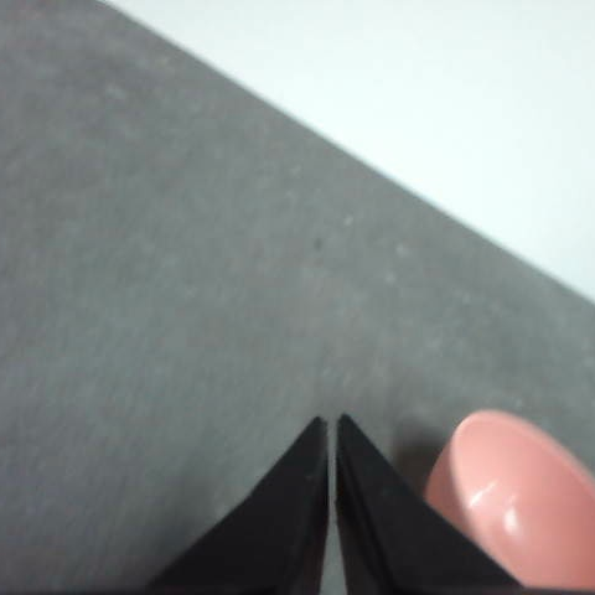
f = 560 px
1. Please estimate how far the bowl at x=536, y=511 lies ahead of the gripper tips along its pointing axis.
6 inches
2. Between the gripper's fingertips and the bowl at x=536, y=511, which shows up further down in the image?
the bowl at x=536, y=511
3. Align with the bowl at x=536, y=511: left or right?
right
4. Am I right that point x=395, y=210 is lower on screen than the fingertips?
no
